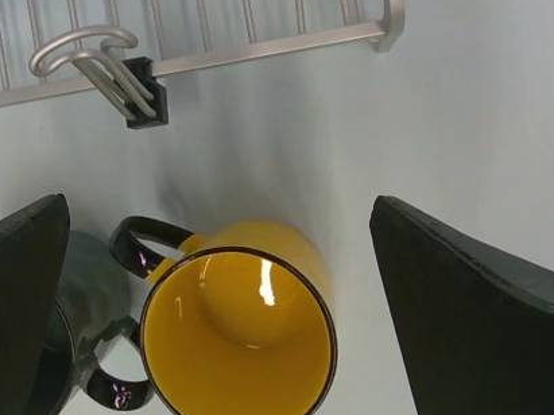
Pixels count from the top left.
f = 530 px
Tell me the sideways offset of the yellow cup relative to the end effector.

Right by 0.9 cm

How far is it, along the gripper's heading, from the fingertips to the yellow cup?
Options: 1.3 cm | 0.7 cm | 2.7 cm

2.7 cm

